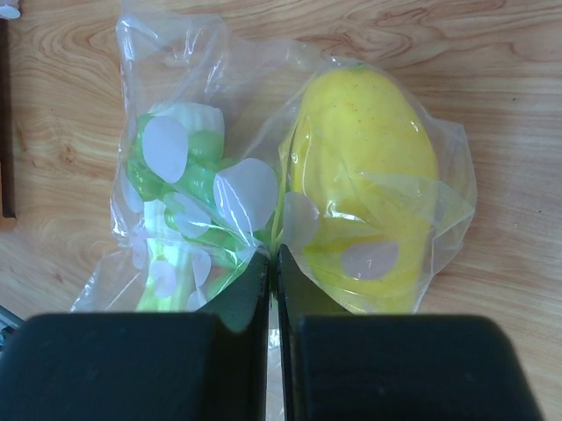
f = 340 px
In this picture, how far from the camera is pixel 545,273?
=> 0.155 m
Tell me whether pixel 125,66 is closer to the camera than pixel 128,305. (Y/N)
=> Y
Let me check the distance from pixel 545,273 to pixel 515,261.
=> 0.012 m
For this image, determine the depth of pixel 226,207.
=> 0.158 m
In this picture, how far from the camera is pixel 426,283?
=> 0.172 m
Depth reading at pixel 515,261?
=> 0.160 m
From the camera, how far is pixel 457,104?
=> 0.156 m
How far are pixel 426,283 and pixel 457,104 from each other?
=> 0.088 m
